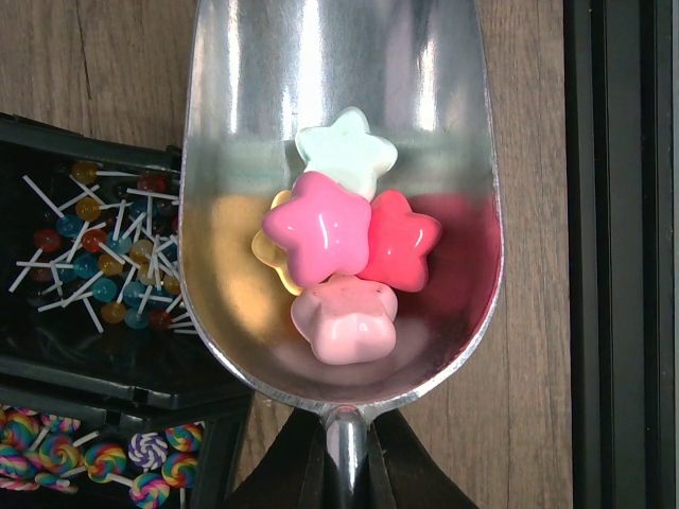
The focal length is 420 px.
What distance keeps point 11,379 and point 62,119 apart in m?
0.163

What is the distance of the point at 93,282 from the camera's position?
10.22 inches

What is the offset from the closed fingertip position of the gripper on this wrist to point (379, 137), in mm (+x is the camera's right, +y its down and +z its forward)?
(8, -63, 1)

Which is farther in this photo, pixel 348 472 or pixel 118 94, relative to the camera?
pixel 118 94

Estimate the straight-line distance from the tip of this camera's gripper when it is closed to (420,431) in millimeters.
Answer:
205

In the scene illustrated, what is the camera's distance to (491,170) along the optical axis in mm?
80

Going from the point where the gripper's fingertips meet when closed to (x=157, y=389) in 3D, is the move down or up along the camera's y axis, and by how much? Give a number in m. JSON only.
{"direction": "down", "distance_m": 0.028}

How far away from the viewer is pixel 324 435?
2.81 inches

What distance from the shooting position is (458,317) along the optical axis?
0.080m

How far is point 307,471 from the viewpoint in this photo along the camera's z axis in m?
0.060

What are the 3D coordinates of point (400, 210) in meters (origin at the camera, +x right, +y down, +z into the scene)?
(0.013, -0.011, 0.092)

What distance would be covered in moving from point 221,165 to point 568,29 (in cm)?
25.9

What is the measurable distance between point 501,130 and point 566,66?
56 millimetres

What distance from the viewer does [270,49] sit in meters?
0.101

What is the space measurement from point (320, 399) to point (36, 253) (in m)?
0.263

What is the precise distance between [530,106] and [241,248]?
9.17 inches

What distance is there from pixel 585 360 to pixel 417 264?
23.8cm

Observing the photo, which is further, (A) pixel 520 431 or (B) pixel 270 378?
(A) pixel 520 431

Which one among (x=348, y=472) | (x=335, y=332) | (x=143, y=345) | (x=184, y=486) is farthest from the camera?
(x=184, y=486)

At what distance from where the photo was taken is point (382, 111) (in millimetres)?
102

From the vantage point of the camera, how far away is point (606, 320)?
266 millimetres

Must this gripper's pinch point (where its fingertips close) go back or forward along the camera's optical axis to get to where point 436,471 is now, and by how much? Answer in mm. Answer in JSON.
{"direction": "back", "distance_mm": 36}

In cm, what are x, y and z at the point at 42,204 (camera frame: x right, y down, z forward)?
(-18.8, -3.4, 25.6)

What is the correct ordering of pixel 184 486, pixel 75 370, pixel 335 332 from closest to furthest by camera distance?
1. pixel 335 332
2. pixel 75 370
3. pixel 184 486

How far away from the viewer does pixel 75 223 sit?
0.260m

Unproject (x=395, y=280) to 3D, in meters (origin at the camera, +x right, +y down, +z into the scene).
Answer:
(0.011, 0.005, 0.092)

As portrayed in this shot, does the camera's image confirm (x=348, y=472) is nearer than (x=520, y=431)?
Yes
